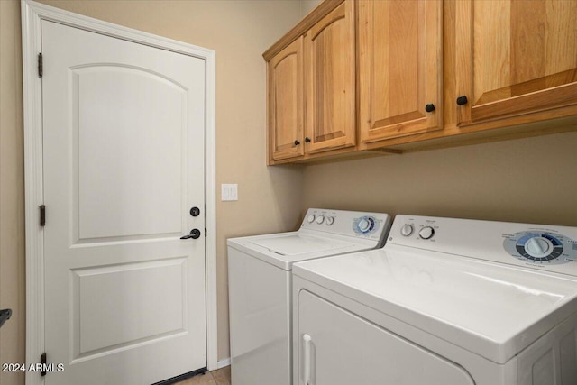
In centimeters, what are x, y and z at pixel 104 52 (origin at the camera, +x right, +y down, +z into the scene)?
(-106, -80, 156)

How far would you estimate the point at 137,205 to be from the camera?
1633 mm

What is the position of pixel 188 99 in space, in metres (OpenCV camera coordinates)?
(-0.66, -0.61, 1.79)

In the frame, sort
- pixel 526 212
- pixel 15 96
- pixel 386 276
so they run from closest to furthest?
pixel 386 276 < pixel 526 212 < pixel 15 96

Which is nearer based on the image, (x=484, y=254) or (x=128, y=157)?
(x=484, y=254)

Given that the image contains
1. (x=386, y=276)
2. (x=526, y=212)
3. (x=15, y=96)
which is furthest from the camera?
(x=15, y=96)

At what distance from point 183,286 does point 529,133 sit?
1.96 metres

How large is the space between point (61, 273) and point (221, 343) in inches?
41.8

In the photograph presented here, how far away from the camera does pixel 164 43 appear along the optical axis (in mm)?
1707

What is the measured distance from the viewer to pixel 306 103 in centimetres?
166

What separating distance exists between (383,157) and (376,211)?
33 cm

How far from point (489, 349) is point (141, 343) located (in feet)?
5.96

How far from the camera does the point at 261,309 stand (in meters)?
1.29

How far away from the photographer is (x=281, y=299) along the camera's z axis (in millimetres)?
1115

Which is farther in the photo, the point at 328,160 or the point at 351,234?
the point at 328,160

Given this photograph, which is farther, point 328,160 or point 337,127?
point 328,160

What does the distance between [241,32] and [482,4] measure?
5.12 ft

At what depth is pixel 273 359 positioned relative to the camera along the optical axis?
1.19 m

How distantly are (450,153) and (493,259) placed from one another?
540 millimetres

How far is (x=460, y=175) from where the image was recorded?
1285mm

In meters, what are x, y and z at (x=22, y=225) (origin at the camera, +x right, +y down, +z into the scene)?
(-1.33, 0.17, 1.36)

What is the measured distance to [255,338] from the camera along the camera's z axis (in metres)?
1.35

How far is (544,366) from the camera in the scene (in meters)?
0.60
